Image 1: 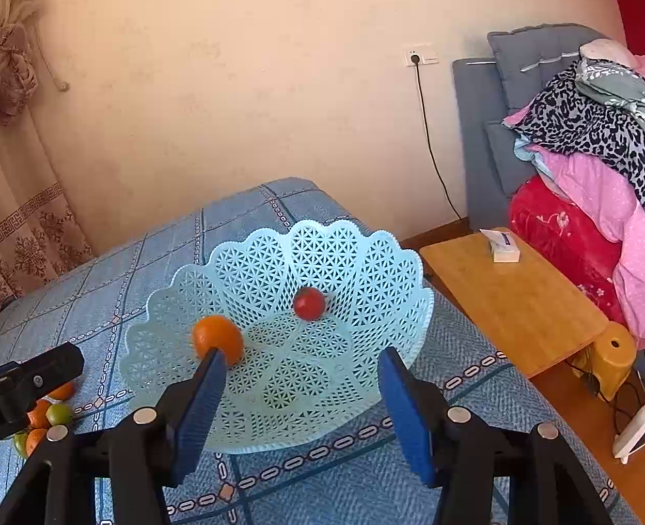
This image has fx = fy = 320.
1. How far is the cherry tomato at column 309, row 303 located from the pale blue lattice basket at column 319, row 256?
Roughly 2.0 inches in a straight line.
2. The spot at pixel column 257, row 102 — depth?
Roughly 40.5 inches.
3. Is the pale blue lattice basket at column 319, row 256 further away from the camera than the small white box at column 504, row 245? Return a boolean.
false
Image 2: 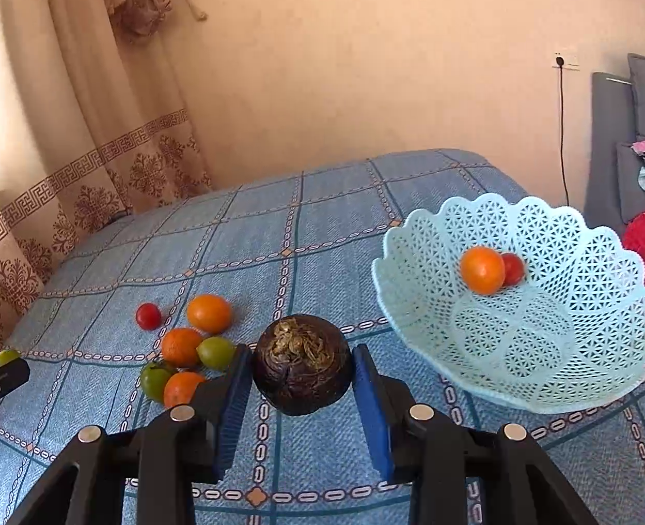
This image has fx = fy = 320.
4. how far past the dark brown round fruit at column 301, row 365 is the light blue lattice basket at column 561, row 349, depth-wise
2.6 inches, approximately.
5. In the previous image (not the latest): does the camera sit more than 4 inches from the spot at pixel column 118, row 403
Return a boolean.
true
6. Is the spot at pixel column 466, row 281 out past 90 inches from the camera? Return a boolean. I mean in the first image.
false
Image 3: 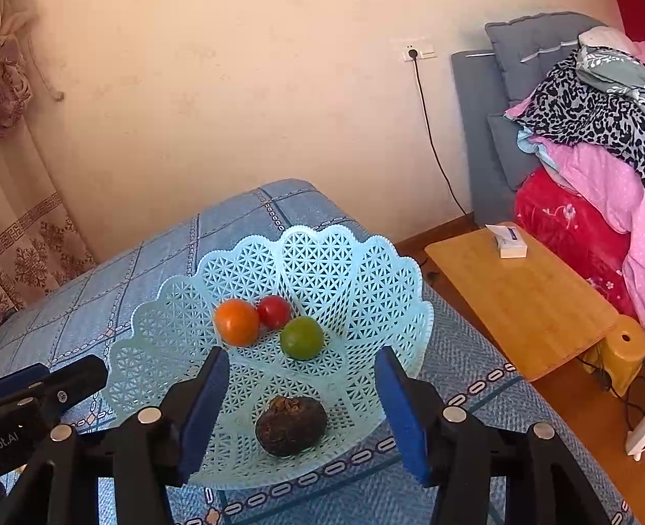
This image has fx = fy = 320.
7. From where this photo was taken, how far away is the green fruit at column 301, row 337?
Around 8.1 inches.
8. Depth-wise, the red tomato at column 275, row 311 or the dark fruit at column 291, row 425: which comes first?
Closer: the dark fruit
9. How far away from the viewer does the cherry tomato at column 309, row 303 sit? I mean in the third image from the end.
10.0 inches, roughly.
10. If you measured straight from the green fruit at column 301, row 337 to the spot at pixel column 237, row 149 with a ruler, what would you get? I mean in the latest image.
It comes to 40.4 inches.
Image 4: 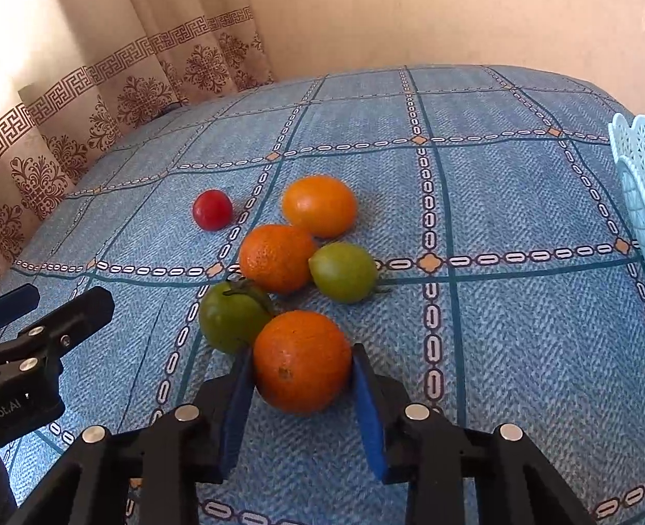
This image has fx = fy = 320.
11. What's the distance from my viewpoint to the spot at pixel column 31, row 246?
Roughly 11.1 inches from the viewpoint.
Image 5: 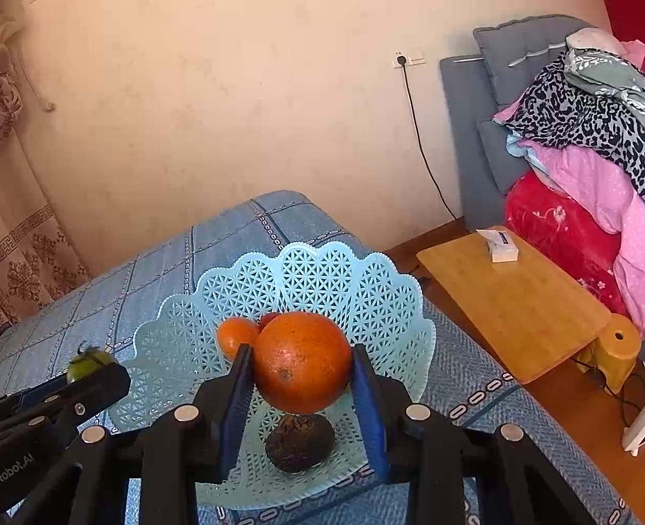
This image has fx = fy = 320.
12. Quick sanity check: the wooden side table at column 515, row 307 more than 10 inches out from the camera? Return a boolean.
true
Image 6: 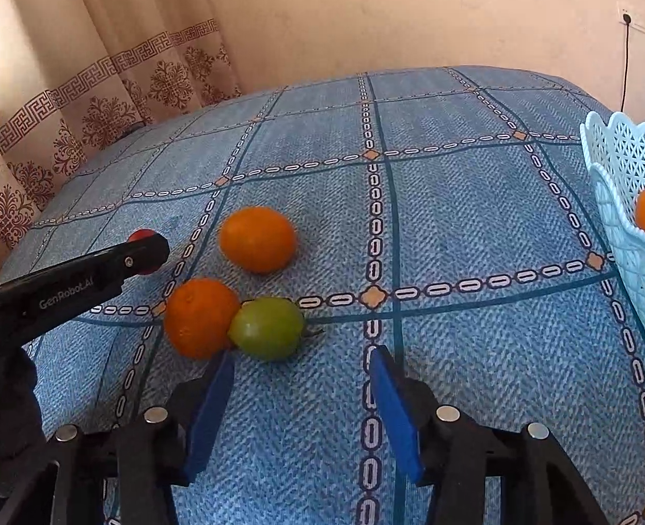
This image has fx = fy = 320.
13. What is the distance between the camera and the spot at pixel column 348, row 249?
6.8 inches or so.
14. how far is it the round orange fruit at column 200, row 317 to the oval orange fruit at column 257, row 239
The distance is about 2.0 inches.
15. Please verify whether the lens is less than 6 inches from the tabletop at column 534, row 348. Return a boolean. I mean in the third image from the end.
true
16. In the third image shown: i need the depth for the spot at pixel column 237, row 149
42.3 inches from the camera.
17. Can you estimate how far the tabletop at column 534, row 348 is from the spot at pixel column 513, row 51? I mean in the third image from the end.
They're about 43.0 inches apart.
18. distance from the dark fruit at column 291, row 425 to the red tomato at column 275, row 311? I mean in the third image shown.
The distance is about 4.3 inches.
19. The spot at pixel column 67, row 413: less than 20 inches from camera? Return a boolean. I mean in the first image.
true
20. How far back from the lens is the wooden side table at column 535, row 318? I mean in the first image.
Roughly 27.8 inches.
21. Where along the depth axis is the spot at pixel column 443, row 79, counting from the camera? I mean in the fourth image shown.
The depth is 13.4 inches.
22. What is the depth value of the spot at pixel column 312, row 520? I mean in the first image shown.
I'd say 5.0 inches.
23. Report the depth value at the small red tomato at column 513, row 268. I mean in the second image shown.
Estimated at 8.9 inches.
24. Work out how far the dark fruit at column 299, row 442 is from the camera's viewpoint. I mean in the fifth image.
That's 5.6 inches.
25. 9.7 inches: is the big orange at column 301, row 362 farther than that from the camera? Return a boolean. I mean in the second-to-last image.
false
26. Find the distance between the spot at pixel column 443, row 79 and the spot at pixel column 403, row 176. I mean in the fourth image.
It's about 9.6 inches.
